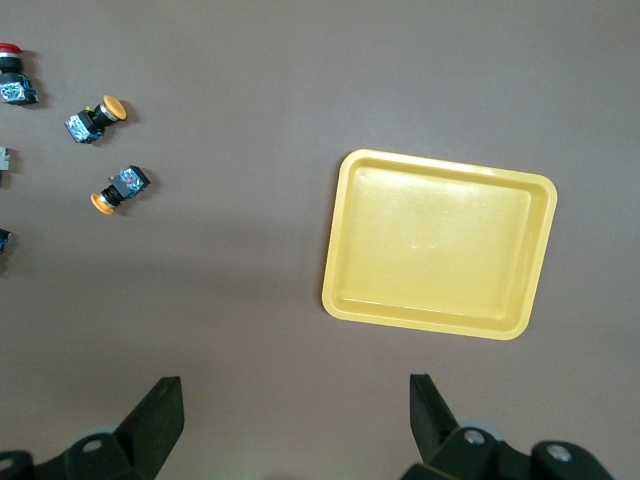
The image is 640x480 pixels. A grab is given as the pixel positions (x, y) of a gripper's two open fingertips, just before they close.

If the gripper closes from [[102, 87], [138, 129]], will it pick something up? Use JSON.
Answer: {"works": true}

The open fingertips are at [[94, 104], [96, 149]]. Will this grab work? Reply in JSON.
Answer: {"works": true}

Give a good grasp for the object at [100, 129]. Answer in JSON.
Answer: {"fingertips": [[91, 104], [111, 138]]}

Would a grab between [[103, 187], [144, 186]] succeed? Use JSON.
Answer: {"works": false, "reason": "finger_hits_object"}

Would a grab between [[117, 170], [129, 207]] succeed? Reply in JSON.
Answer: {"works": true}

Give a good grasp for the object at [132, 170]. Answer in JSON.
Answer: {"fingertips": [[111, 170], [136, 204]]}

